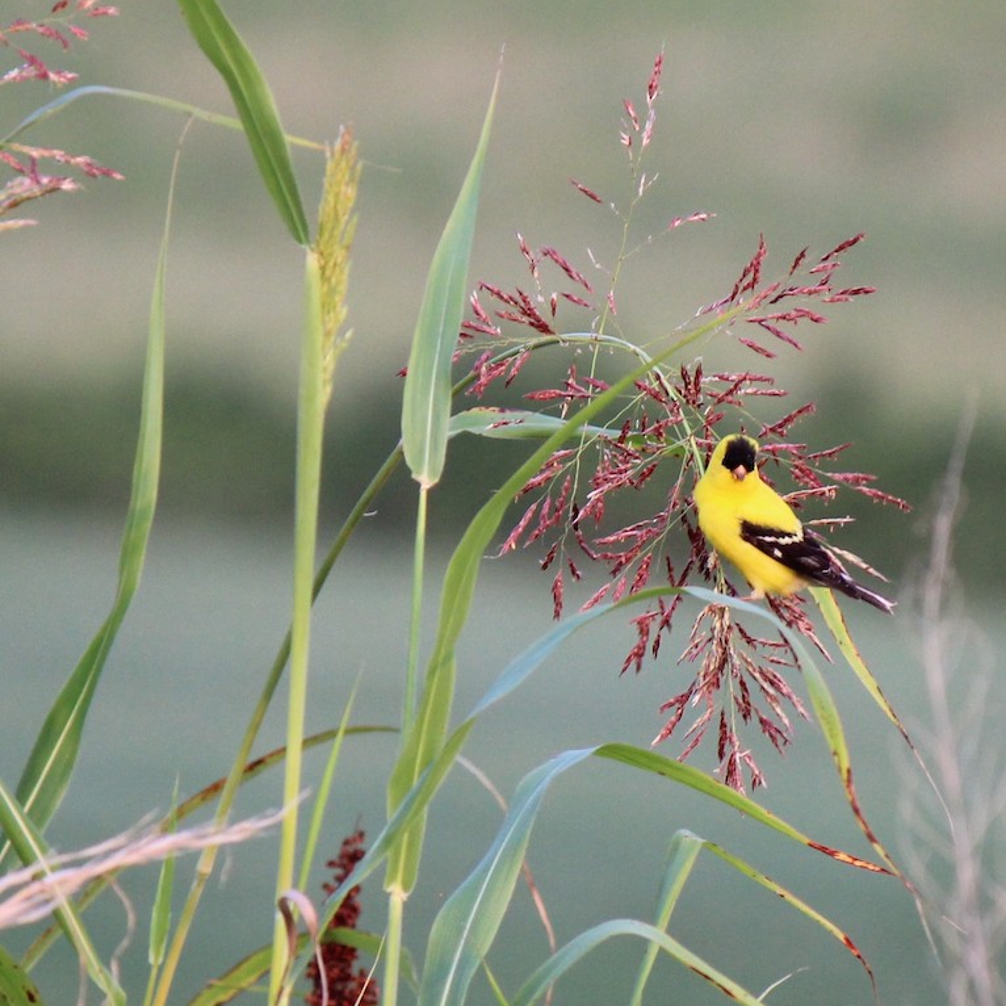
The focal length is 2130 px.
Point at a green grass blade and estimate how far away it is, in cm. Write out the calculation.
Pixel: (126, 585)
Edges: (46, 825), (174, 172)
Apparent span = sqrt((174 - 46)^2 + (825 - 172)^2) = 665 px
Real span ≈ 28.0 cm
Distance = focal length * real span / apparent span = 2130 * 28.0 / 665 = 89.7 cm
